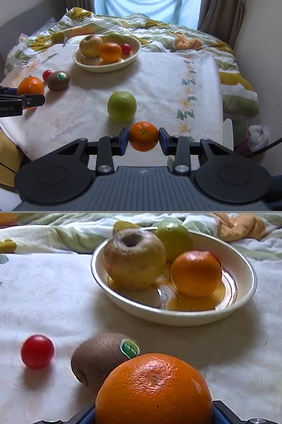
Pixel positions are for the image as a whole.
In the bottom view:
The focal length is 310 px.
Question: Determine the physical width of the yellowish apple at x=133, y=259.
(A) 0.157m
(B) 0.343m
(C) 0.748m
(D) 0.072m
Answer: (D)

